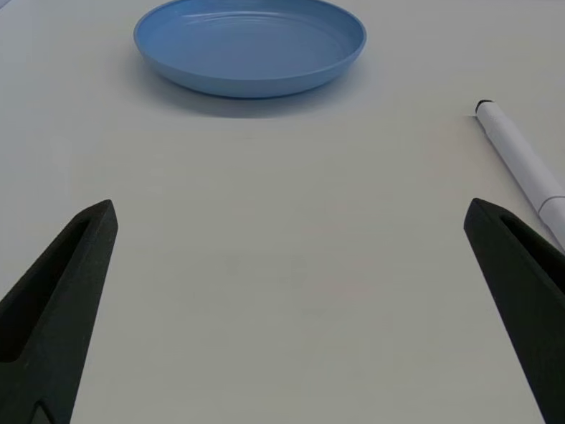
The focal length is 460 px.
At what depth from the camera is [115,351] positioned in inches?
7.79

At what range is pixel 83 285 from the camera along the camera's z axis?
0.093 metres

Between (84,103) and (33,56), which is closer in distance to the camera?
(84,103)

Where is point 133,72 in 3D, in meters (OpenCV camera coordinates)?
(-0.133, -0.123, 0.410)

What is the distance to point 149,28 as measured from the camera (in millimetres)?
418

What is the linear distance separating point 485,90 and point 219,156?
0.800 feet

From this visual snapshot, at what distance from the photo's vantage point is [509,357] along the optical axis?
20.5cm

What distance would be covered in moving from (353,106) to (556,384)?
12.29 inches

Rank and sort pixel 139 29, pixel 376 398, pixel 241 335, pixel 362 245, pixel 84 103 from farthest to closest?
pixel 139 29 > pixel 84 103 > pixel 362 245 > pixel 241 335 > pixel 376 398

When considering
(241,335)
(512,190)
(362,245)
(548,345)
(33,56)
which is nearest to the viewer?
(548,345)

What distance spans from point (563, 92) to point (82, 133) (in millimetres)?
396

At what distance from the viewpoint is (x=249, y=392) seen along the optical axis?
0.611 feet

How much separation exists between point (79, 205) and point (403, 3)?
0.463 meters

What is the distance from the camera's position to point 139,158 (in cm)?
31.0

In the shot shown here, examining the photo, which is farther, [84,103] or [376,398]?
[84,103]

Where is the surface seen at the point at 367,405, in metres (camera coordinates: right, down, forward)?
(0.034, 0.078, 0.185)

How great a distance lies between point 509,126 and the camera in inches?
13.05

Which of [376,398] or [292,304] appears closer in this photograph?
[376,398]

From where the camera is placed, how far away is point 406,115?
0.368 m

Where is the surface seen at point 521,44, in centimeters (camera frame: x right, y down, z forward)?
(24.3, -17.1, 48.8)

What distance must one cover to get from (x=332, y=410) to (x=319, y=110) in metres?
0.245

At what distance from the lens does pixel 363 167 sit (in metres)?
0.313

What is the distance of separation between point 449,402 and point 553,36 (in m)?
0.465
